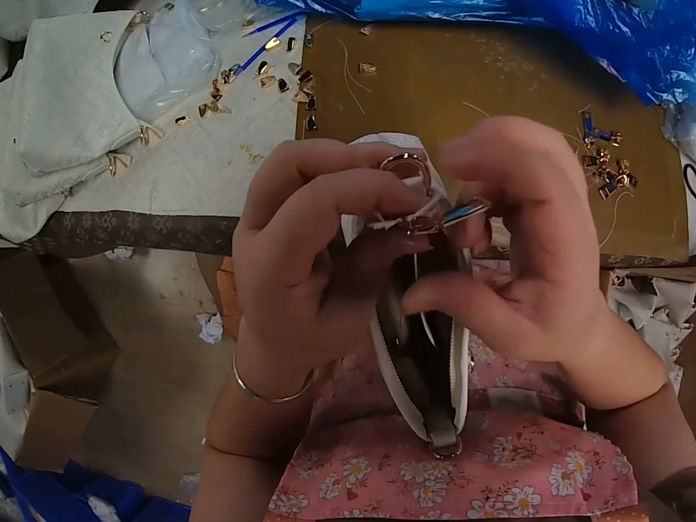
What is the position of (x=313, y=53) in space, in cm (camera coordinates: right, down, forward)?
(-4.1, -22.0, 32.3)

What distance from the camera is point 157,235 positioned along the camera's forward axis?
0.365 meters

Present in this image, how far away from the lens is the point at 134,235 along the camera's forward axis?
36.9 cm

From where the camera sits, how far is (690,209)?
10.79 inches

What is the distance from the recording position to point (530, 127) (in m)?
0.107

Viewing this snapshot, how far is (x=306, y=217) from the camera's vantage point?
0.386ft

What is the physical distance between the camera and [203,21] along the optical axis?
32.2 centimetres

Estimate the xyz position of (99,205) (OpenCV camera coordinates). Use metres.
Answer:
(-0.317, -0.070, 0.355)

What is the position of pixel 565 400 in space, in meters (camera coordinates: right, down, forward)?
(0.218, 0.144, 0.283)

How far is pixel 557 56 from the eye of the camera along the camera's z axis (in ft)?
0.955

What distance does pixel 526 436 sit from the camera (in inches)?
7.47

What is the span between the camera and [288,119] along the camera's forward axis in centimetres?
33.2
